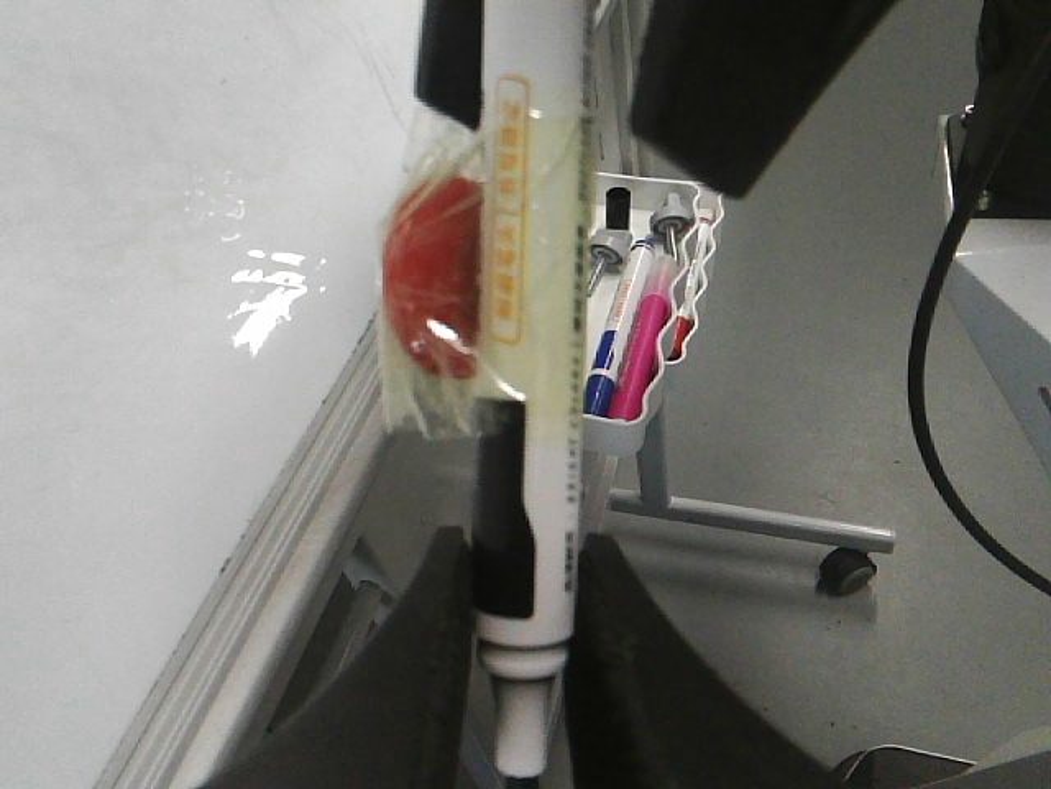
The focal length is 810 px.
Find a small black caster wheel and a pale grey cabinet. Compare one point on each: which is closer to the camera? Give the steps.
Small black caster wheel: at (846, 569), depth: about 105.1 cm
Pale grey cabinet: at (1005, 314), depth: about 34.0 cm
Compare the depths: 34.0 < 105.1
Answer: pale grey cabinet
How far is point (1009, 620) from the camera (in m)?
1.00
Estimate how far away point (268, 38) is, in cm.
24.4
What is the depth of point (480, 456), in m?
0.10
